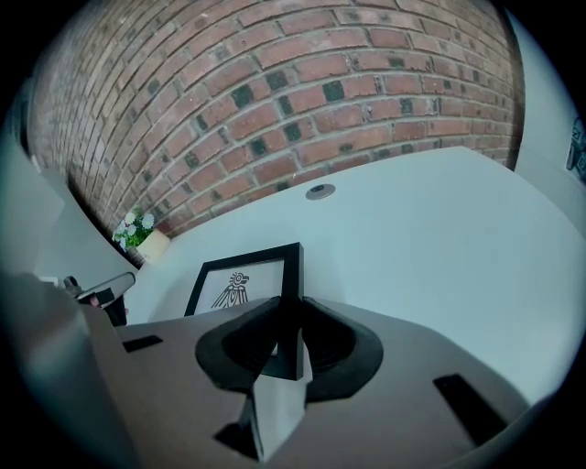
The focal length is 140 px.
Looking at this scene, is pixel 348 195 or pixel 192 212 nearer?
pixel 348 195

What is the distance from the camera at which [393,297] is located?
0.327ft

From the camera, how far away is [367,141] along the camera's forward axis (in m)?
0.268

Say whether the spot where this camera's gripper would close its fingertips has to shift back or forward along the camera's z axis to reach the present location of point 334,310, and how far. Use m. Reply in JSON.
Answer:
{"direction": "back", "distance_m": 0.025}

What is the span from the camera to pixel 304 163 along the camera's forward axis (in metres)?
0.312

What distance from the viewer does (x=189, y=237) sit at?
0.368 metres

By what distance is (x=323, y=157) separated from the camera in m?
0.300

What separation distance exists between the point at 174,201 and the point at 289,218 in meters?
0.405

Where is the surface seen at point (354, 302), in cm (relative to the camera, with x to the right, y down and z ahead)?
(5.7, 6.3, 11.1)

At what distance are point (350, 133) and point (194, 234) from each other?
0.496m

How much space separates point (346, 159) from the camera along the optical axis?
30.1cm

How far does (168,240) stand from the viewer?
15.72 inches

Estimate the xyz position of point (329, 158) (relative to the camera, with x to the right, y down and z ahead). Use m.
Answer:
(0.089, -0.177, 0.302)

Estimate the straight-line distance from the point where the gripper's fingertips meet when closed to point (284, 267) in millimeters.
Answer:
28

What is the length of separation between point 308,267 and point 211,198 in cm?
35.9

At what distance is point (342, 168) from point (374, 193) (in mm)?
152

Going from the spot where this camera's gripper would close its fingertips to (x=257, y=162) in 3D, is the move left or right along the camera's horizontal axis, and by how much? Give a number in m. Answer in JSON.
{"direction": "left", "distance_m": 0.075}

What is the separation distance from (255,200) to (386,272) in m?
0.349

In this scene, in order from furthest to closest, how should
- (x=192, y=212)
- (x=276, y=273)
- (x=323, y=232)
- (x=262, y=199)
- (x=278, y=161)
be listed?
(x=192, y=212), (x=262, y=199), (x=278, y=161), (x=323, y=232), (x=276, y=273)

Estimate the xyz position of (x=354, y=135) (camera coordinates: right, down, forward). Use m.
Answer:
(0.143, -0.223, 0.261)

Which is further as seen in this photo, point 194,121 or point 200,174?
point 200,174

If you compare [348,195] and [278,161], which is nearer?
[348,195]

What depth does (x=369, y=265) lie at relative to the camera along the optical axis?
0.425 feet

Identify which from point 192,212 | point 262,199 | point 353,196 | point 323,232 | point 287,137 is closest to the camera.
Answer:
point 323,232

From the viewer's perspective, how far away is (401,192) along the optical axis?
0.589ft

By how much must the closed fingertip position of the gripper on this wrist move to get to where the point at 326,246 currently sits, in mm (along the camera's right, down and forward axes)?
(49, -36, 60)

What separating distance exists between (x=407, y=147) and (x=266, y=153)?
362 mm
